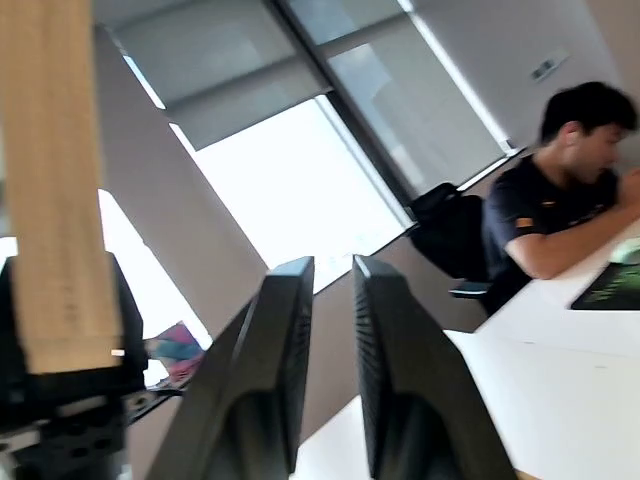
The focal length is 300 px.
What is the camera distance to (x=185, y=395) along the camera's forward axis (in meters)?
0.056

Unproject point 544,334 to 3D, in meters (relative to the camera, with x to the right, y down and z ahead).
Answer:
(0.413, 0.153, 0.575)

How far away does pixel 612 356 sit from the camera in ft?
1.418

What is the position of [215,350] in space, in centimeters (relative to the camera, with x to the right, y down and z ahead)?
(-2.3, 2.0, 6.2)

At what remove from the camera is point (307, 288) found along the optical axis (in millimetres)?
84

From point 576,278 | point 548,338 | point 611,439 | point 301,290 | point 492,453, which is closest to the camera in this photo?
point 492,453

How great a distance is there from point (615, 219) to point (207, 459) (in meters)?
1.047

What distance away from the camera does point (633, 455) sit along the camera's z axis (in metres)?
0.297

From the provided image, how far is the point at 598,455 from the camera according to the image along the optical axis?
0.321 m

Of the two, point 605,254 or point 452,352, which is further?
point 605,254

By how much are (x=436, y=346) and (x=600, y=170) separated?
1166 mm

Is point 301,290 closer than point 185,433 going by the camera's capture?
No

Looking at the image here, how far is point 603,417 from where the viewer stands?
1.172 ft

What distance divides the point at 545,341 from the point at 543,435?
0.722 feet

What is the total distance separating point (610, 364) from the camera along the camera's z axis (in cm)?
42.1

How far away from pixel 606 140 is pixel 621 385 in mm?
770

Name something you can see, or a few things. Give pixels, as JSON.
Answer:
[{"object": "bright window", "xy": [290, 190]}]

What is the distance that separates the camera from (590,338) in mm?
492
